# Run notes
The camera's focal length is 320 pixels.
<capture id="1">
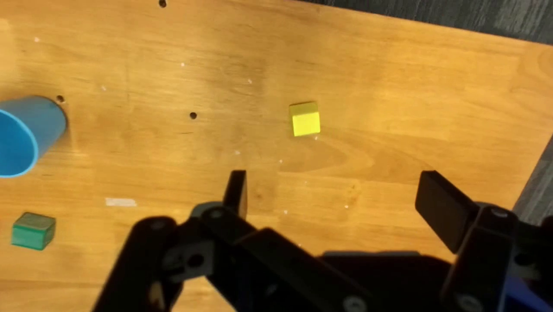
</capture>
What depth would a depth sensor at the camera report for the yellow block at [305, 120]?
Approx. 39.2 centimeters
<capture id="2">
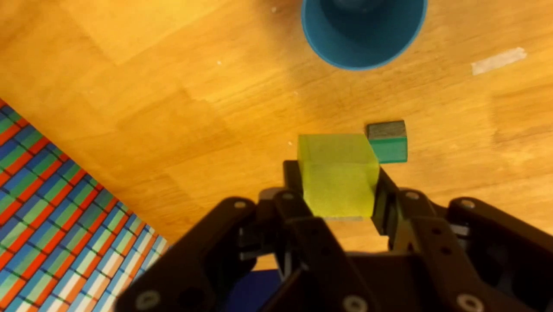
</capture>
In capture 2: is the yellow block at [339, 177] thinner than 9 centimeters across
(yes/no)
Yes
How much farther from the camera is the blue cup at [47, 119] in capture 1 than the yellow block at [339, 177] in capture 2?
20.0 centimeters
